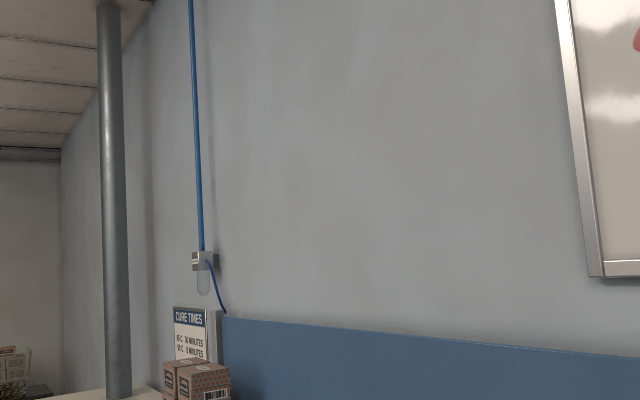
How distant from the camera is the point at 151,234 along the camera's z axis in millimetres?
2484

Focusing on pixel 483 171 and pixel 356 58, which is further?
pixel 356 58

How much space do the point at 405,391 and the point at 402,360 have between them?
0.053 m

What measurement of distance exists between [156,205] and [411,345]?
170.7 cm

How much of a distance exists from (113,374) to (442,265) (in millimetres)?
1733

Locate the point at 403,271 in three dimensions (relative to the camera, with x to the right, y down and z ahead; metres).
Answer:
(0.155, 0.133, 1.041)

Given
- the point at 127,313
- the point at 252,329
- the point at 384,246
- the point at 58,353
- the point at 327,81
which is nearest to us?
the point at 384,246

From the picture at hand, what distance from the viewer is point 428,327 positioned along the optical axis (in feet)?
3.228

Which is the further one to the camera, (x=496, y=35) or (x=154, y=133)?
(x=154, y=133)

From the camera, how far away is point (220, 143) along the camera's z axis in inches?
70.92

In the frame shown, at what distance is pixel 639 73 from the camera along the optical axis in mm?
661

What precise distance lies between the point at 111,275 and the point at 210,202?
68.6 cm

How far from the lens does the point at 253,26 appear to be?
62.70 inches

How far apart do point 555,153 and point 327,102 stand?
0.600m

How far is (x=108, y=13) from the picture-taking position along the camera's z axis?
2.400 metres

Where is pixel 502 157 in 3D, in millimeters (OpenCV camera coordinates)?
(276, -64, 848)

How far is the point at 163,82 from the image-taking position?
233.2cm

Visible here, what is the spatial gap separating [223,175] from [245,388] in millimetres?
649

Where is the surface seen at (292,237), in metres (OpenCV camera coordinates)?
(-0.069, 0.093, 1.399)

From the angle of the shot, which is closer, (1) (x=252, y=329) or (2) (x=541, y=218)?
(2) (x=541, y=218)

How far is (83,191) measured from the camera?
397.1 centimetres

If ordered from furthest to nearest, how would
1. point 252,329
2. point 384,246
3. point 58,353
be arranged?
point 58,353 > point 252,329 > point 384,246

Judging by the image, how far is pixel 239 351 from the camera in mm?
1575
